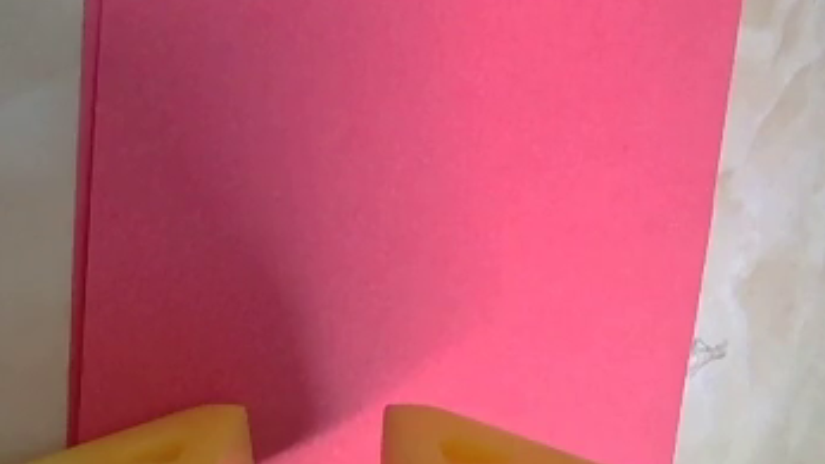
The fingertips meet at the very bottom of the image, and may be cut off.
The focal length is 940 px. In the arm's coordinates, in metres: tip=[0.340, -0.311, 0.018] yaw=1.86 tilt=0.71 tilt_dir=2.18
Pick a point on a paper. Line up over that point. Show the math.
Paper: at (319, 441)
Where the gripper would land: (289, 431)
Gap right in the picture ≈ 0.004 m
Gap up in the picture ≈ -0.003 m
Picture right, in the arm's axes = (cos(yaw), sin(yaw)) = (cos(1.86), sin(1.86)) = (-0.285, 0.958)
Picture up, in the arm's axes = (-sin(yaw), cos(yaw)) = (-0.958, -0.285)
Move = gap right × picture right + gap up × picture up = 0.004 × (-0.285, 0.958) + (-0.003) × (-0.958, -0.285) = (0.002, 0.005) m
Goal = tip + move = (0.340, -0.311) + (0.002, 0.005) = (0.342, -0.306) m
Distance to move = √(0.002² + 0.005²) = 0.005 m
Lined up already (within 0.02 m)? 0.005 < 0.02, so yes
